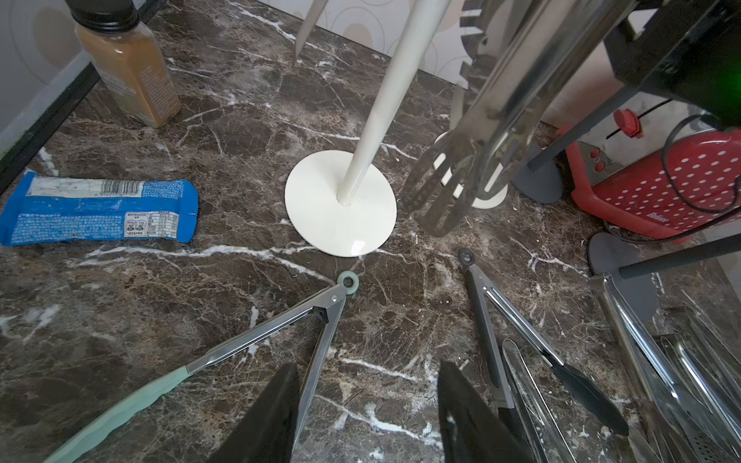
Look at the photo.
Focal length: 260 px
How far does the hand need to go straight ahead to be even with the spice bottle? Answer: ~0.201 meters
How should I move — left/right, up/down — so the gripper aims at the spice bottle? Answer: left: 0.211 meters, up: 0.105 meters
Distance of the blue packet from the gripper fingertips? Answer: ~0.275 meters
